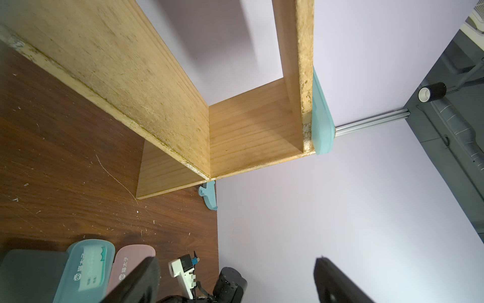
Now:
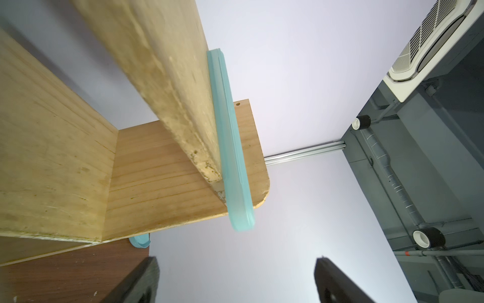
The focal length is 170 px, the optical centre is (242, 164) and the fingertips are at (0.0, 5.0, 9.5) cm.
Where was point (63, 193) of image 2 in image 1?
[193, 141]
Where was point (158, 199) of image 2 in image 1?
[246, 149]
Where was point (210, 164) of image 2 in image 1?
[310, 93]
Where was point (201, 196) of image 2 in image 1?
[278, 145]
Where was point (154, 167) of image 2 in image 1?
[239, 128]
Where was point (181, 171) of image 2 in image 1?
[260, 129]
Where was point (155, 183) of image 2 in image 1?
[242, 139]
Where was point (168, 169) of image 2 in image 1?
[250, 129]
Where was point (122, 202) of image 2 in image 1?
[220, 153]
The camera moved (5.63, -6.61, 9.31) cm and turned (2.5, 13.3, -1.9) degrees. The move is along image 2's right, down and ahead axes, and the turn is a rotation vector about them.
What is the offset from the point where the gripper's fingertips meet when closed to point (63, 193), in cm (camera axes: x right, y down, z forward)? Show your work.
Match in image 1: (193, 141)
Lens distortion: small
With the camera's turn undone = (193, 141) rotated by (-2.5, -13.3, 1.9) degrees = (148, 144)
Disparity in x = 148 - 63 = 85 px
Pixels from centre = 148 - 242 = -94 px
Depth = (focal length * move right - pixels from centre * move ahead) / disparity = (170 * 5.63 - (-94) * 9.31) / 85 = (957.1 - (-875.14)) / 85 = 1832.24 / 85 = 21.6 cm
Right of the camera ≈ -22.8 cm
Down from the camera ≈ 3.4 cm
Offset = (right, down, depth) - fingertips = (-22.8, 3.4, 21.6) - (0.0, 5.0, 9.5) = (-22.8, -1.6, 12.1) cm
Is that point where the fingertips would close? no
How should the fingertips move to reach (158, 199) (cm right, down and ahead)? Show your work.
Match in image 1: (246, 149)
Lens distortion: small
With the camera's turn undone = (246, 149) rotated by (-2.5, -13.3, 1.9) degrees = (206, 156)
Disparity in x = 206 - 158 = 48 px
Pixels from centre = 206 - 242 = -36 px
Depth = (focal length * move right - pixels from centre * move ahead) / disparity = (170 * 5.63 - (-36) * 9.31) / 48 = (957.1 - (-335.16)) / 48 = 1292.26 / 48 = 26.9 cm
Right of the camera ≈ -13.2 cm
Down from the camera ≈ 5.2 cm
Offset = (right, down, depth) - fingertips = (-13.2, 5.2, 26.9) - (0.0, 5.0, 9.5) = (-13.2, 0.2, 17.4) cm
Is that point where the fingertips would close? no
